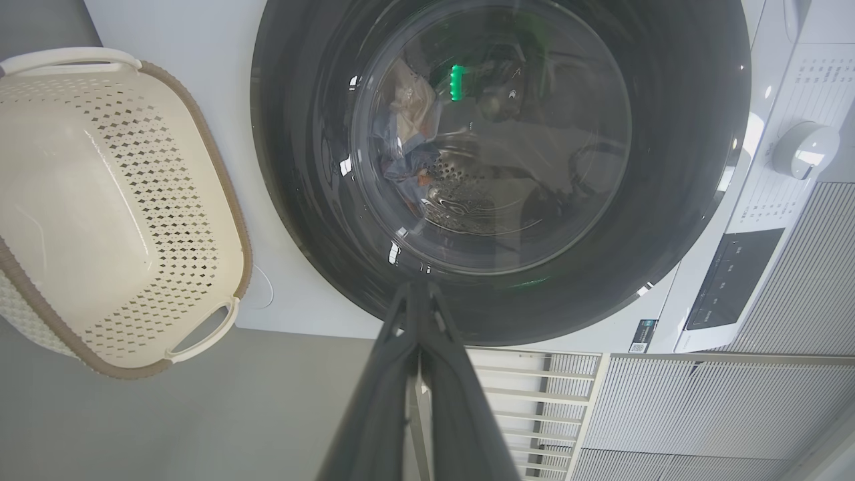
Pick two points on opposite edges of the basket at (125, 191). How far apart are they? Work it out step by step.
True span ≈ 29.8 cm
Edges: (125, 53), (125, 378)
Span in pixels = 378 - 53 = 325 px
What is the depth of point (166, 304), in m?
0.391
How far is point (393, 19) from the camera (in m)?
0.299
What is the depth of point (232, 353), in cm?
56.6
